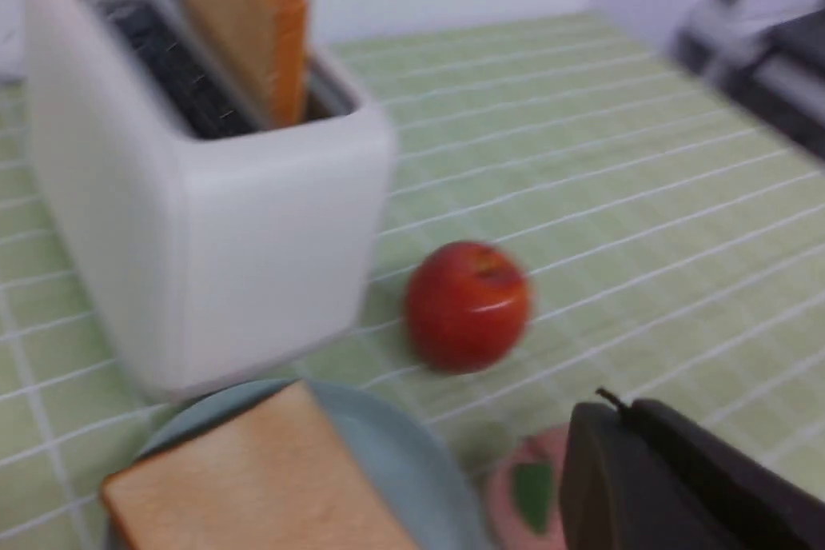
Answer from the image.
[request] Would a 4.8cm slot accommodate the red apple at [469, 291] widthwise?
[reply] no
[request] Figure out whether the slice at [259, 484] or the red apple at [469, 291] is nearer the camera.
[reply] the slice
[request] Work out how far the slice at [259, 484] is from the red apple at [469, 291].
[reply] 17.5cm
